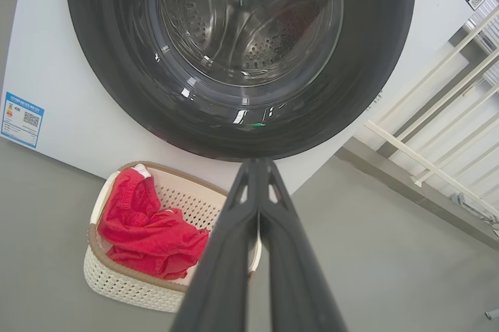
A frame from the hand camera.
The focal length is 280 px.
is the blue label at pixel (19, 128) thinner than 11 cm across Yes.
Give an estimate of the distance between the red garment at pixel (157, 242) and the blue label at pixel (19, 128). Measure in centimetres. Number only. 37.4
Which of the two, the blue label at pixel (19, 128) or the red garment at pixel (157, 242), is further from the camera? blue label
